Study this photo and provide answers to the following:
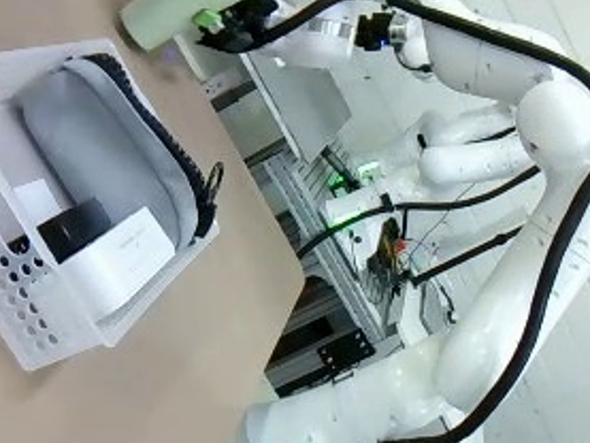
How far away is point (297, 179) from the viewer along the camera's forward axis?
7.153 ft

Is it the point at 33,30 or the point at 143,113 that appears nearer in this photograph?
the point at 143,113

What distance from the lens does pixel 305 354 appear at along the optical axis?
2264mm

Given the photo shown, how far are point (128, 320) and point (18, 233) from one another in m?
0.10

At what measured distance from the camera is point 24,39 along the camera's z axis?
2.353 ft

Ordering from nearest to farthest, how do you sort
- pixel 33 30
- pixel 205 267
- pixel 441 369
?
pixel 33 30 → pixel 205 267 → pixel 441 369

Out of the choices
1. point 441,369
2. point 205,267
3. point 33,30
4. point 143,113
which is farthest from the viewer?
point 441,369

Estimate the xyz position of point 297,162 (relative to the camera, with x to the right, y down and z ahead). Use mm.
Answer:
(6, -165, 2172)

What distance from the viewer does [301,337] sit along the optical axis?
8.231 feet

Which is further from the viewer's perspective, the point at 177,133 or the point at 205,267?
the point at 177,133

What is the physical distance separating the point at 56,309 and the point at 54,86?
0.759 feet

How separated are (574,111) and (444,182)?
4.948ft

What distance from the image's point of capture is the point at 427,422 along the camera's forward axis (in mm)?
1004

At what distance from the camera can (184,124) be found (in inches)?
39.80

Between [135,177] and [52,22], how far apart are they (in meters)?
0.26

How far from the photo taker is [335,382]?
1.05 m

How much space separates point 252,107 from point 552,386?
1858 mm

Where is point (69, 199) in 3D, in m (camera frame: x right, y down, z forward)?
(-0.195, -0.023, 0.654)

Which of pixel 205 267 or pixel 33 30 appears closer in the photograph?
pixel 33 30

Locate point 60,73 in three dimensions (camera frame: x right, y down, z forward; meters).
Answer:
(-0.192, -0.127, 0.619)

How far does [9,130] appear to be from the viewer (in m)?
0.62

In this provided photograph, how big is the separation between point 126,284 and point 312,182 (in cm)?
180.0

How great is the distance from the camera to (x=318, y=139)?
89.86 inches
